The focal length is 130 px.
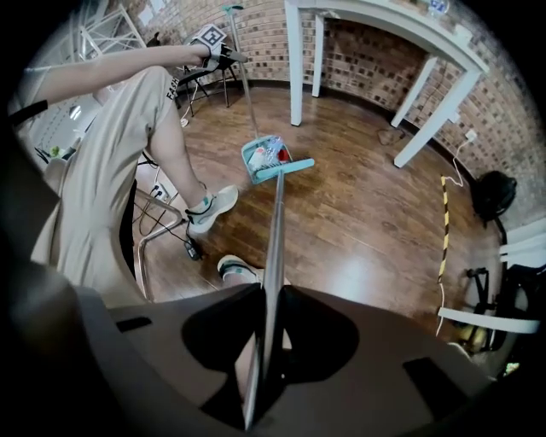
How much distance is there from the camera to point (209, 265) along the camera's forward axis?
22.93 inches

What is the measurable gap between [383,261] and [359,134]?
0.85 m

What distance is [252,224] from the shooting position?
62.3 centimetres

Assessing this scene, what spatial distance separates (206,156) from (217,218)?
495 millimetres

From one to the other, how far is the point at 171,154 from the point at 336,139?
900 mm

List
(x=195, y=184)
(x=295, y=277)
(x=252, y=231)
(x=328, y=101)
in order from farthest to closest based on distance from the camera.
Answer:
1. (x=328, y=101)
2. (x=252, y=231)
3. (x=295, y=277)
4. (x=195, y=184)

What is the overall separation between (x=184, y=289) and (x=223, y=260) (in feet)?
1.12

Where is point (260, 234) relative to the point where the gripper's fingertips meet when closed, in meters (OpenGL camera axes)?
(-0.051, -0.030, -0.497)

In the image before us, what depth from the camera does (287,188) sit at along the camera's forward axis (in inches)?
25.80

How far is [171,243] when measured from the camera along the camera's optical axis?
0.64 meters

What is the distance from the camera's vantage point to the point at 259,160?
66.6 centimetres

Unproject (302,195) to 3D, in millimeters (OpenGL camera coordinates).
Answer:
(150, 110, -637)

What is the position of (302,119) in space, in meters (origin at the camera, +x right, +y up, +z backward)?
(0.221, 0.729, -0.815)

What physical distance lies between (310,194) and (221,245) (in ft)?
1.69

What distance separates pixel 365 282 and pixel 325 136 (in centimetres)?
87.5

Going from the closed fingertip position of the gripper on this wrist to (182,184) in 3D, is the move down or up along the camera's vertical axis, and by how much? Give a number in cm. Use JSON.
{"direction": "up", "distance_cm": 16.8}

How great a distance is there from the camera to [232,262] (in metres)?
0.47

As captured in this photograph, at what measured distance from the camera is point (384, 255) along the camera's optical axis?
0.51m

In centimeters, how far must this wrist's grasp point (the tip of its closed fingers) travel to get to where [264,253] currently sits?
48.2

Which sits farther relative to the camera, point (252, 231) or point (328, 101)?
point (328, 101)

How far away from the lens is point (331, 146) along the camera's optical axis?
28.13 inches

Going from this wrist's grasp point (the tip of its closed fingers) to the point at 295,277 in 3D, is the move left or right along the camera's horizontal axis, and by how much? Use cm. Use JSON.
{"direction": "right", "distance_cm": 10.6}

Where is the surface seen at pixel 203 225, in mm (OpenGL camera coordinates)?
(-302, -39, -521)

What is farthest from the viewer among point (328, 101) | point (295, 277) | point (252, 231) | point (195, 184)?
point (328, 101)

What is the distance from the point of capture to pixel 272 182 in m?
0.68

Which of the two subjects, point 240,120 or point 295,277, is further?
point 240,120

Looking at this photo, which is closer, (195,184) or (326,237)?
(195,184)
